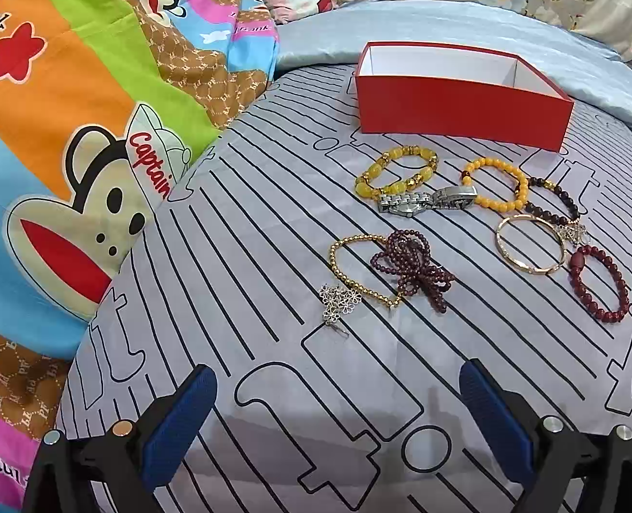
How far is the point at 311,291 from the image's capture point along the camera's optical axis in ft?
0.63

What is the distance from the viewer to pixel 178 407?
0.08m

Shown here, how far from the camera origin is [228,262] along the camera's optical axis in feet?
0.72

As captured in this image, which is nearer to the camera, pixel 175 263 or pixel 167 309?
pixel 167 309

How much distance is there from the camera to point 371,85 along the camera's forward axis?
0.802 feet

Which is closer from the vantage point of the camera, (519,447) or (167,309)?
(519,447)

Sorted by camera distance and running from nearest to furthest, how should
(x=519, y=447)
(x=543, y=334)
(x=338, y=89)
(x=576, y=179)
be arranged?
(x=519, y=447) → (x=543, y=334) → (x=576, y=179) → (x=338, y=89)

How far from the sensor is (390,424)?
0.13 m

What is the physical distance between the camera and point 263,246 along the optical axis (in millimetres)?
222

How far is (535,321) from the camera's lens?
0.14m

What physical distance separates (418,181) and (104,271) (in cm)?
29.9

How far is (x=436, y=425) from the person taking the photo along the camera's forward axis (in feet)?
0.41

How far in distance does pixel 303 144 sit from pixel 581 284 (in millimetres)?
282

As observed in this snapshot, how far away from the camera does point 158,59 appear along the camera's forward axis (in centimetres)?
32.1

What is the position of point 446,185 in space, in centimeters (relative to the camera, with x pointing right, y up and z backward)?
(10.8, 6.1, -22.8)

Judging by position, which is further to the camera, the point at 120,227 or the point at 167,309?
the point at 120,227

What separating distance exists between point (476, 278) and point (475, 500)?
0.14 metres

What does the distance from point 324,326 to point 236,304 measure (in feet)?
0.21

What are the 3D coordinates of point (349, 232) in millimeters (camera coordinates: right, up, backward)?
(24, 18, -215)

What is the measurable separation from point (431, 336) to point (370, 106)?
8.75 inches

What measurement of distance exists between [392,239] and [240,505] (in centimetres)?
18.9

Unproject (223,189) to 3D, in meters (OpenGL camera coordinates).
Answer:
(-0.090, 0.065, -0.274)

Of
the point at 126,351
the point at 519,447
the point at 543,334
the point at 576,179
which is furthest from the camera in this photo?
the point at 576,179
